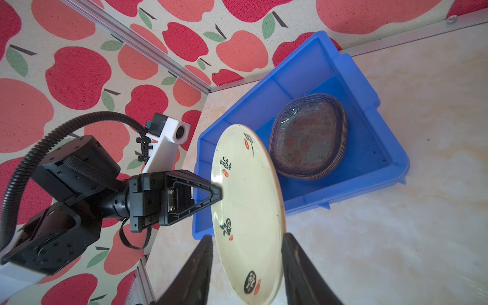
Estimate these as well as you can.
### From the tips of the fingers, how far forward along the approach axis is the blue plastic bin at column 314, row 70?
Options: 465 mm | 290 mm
290 mm

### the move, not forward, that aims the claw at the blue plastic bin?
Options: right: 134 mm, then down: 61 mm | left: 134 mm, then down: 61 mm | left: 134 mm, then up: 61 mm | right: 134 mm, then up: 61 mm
right: 134 mm, then up: 61 mm

